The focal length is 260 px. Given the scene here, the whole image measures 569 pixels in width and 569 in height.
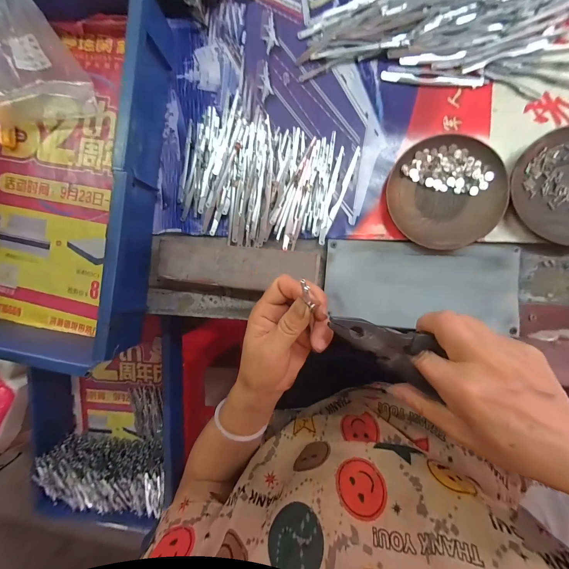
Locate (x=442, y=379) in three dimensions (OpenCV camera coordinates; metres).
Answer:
(0.118, 0.071, 0.195)

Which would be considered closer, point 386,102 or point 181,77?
point 386,102

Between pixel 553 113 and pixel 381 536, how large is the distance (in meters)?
0.44

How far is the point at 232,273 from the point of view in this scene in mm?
294

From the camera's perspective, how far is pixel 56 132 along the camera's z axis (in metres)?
0.35

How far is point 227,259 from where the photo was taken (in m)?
0.29

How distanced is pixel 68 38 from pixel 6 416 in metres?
0.90

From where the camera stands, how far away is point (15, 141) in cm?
35.7

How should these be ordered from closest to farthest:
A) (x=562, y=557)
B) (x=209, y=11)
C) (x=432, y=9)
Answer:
(x=562, y=557) → (x=432, y=9) → (x=209, y=11)

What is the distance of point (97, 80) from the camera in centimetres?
33.4

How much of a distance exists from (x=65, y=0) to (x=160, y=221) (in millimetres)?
258

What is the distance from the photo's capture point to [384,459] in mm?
272

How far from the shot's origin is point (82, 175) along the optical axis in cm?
34.7

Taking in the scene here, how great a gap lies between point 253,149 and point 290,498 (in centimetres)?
36.0

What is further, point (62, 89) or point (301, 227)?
point (62, 89)

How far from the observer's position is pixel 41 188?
355 millimetres

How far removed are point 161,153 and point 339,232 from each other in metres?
0.25

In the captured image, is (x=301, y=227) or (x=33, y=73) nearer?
(x=301, y=227)

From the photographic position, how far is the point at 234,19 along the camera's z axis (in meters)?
0.32

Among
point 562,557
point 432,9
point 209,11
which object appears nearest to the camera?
point 562,557

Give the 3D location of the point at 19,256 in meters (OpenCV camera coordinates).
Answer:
(-0.376, -0.040, 0.371)

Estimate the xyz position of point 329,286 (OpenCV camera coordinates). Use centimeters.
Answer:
(5.1, 0.2, 29.8)

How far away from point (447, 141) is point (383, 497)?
361 mm
